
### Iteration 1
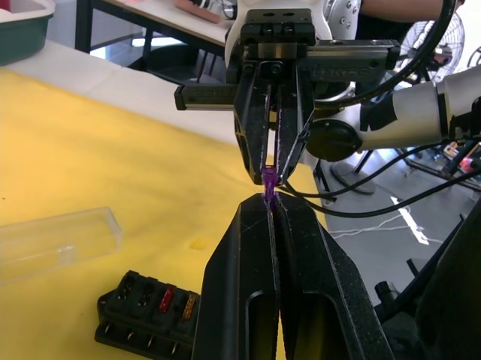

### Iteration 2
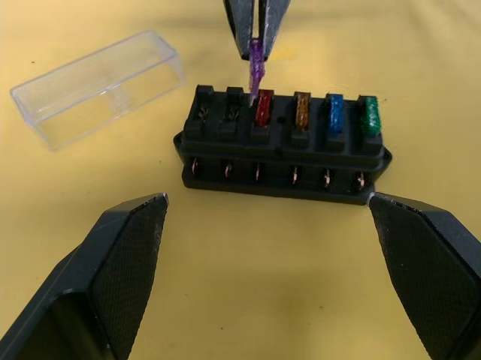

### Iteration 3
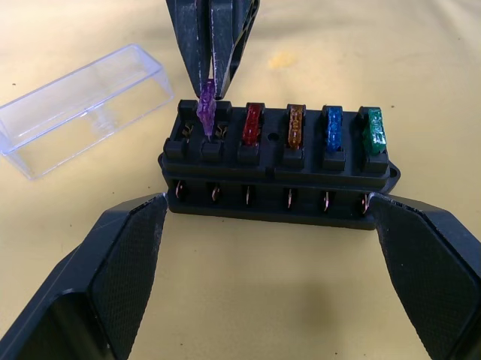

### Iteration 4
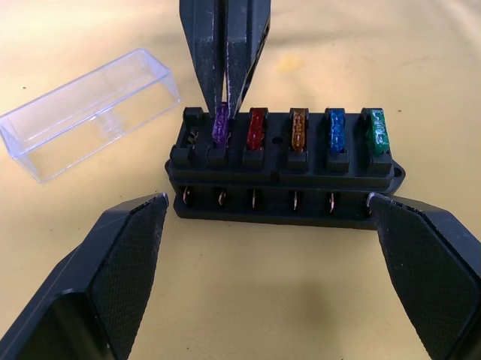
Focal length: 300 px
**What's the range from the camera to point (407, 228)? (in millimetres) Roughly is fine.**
79

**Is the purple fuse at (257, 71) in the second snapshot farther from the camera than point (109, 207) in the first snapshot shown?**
no

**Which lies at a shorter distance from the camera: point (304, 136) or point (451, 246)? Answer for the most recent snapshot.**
point (451, 246)

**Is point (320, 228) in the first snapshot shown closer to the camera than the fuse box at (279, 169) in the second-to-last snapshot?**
yes

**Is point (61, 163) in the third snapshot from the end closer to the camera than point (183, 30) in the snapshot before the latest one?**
no

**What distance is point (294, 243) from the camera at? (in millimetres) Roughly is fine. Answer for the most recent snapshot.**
132

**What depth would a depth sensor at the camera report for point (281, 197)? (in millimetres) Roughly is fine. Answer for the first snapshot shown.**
89

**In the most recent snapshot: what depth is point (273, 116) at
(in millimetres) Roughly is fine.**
135

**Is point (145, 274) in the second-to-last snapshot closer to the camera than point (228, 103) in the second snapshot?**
yes

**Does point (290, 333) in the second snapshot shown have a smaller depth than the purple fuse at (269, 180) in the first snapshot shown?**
no

